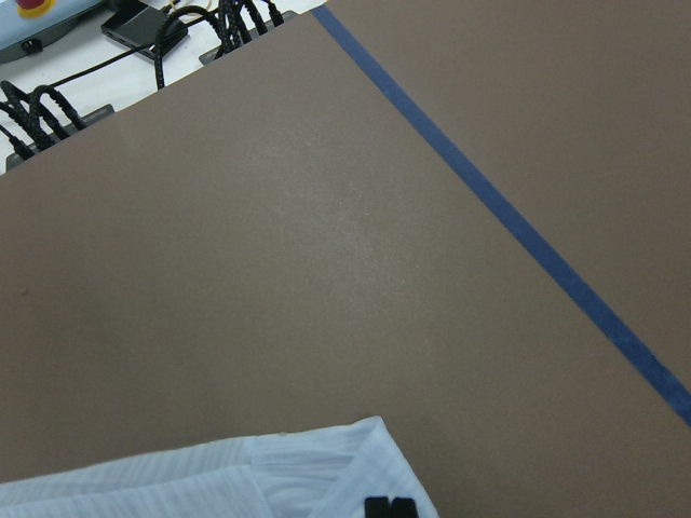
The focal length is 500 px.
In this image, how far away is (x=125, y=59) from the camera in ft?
1.46

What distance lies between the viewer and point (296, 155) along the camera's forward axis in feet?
0.87

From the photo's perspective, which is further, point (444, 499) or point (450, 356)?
point (450, 356)

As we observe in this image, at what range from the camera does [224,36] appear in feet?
1.16

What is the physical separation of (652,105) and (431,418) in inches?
7.79

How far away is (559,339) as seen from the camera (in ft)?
0.69

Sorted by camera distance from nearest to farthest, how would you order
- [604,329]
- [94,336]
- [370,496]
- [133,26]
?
[370,496] → [604,329] → [94,336] → [133,26]

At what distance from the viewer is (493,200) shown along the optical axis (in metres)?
0.24

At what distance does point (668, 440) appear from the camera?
0.620 ft

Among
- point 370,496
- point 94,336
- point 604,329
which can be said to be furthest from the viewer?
point 94,336

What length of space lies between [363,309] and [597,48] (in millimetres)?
200

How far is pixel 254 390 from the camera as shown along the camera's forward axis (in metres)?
0.21

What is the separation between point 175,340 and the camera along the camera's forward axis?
0.23 metres

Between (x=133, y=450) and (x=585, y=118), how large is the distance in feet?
0.87

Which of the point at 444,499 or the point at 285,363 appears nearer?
the point at 444,499

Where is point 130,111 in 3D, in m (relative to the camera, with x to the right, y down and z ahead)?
(-0.127, -0.085, 0.292)

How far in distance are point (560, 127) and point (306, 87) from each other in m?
0.14

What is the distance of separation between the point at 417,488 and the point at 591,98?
0.701 feet

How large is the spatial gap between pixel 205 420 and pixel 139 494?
1.44 inches

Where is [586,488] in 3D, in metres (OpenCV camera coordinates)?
(0.089, 0.086, 0.185)

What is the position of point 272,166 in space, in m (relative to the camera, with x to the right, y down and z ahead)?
(-0.039, -0.048, 0.265)

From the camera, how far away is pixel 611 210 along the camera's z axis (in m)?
0.23

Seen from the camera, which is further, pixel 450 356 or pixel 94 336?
pixel 94 336
